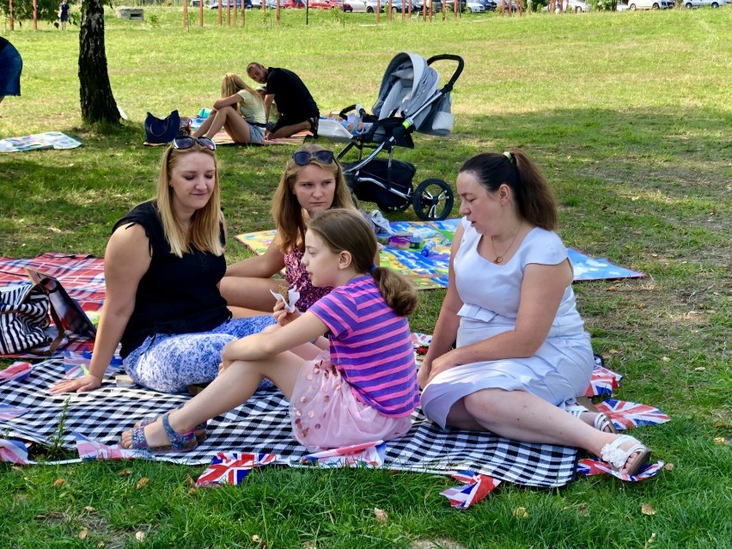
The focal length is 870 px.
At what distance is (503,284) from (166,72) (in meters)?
17.0

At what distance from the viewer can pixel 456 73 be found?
8117 millimetres

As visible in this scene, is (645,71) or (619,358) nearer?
(619,358)

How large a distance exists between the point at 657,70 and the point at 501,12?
1754 centimetres

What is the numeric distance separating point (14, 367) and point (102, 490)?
53.3 inches

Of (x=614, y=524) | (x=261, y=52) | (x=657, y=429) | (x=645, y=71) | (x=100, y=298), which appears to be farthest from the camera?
(x=261, y=52)

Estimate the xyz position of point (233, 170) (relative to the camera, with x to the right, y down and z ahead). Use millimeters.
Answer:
(-1448, -1134, 9500)

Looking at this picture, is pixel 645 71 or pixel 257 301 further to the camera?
pixel 645 71

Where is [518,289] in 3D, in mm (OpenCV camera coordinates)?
(652, 62, 3723)

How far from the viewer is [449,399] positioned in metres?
3.62

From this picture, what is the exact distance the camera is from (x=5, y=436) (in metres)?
3.48

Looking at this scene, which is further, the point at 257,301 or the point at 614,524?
the point at 257,301

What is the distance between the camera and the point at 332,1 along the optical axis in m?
39.4

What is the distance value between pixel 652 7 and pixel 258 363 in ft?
135

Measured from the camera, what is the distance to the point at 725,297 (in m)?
5.58

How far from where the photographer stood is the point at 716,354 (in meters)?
4.68

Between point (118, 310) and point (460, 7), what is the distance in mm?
34607

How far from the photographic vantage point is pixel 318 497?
307cm

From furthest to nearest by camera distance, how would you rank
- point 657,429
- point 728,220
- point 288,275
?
point 728,220 → point 288,275 → point 657,429

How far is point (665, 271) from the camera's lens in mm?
6180

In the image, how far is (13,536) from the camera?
9.46 feet

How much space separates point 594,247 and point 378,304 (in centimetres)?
397

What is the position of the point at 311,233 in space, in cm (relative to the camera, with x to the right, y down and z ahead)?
(-21, -16, 341)
